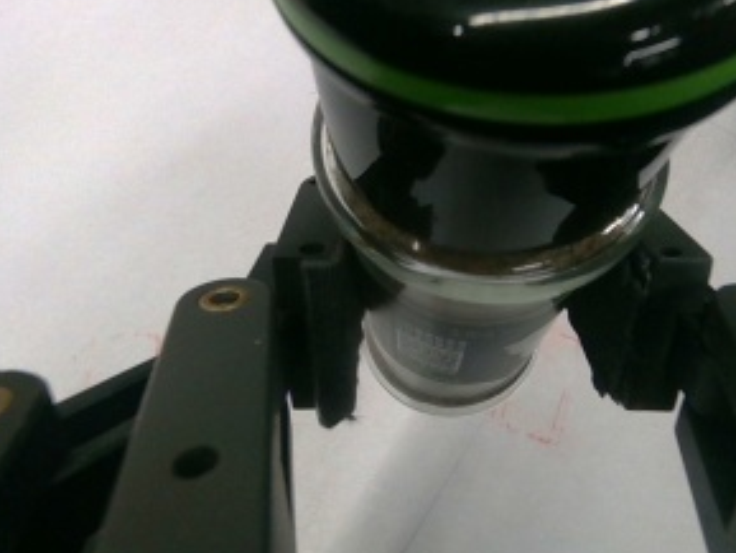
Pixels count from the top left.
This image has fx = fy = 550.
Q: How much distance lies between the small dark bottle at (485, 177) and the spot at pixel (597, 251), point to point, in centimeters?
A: 2.6 cm.
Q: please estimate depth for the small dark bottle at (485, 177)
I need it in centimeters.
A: 5.7 cm.
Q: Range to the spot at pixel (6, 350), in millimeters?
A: 210 mm.
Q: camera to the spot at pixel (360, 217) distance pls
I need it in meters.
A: 0.077 m.
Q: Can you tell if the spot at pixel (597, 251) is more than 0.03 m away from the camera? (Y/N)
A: Y.
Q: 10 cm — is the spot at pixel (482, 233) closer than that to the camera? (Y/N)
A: Y.
